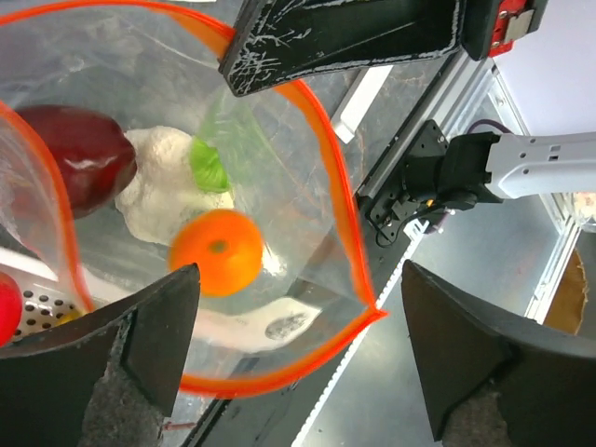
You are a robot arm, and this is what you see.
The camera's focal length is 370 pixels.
Query: I need to know which of point 528,210 and point 548,428 is farther from the camera.
Result: point 528,210
Query: As seen in the photo, which lies farther from the camera: point 424,123 or point 102,59?
Result: point 424,123
Query: Depth to point 513,150, please. Give it in inches. Just the number.
Result: 15.5
Query: depth from camera for point 220,428
Give it in inches. Just the number.
Result: 16.3
Query: Tell me the distance from the viewpoint to point 142,167. Give it in inches. Just the number.
Result: 10.5
Query: Q: distance between point 102,59 and point 528,210 (inches)? Just the number.
Result: 31.4
